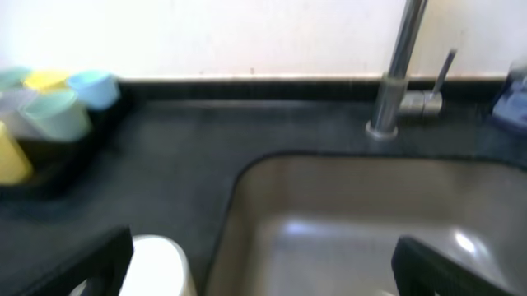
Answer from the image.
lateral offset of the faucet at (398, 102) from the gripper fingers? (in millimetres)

For the faucet at (398, 102): 157 millimetres right.

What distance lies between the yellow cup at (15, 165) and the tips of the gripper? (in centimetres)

Around 40.7 centimetres, I'd say.

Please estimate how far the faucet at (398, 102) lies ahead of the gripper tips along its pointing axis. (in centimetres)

Something like 26.9 centimetres.

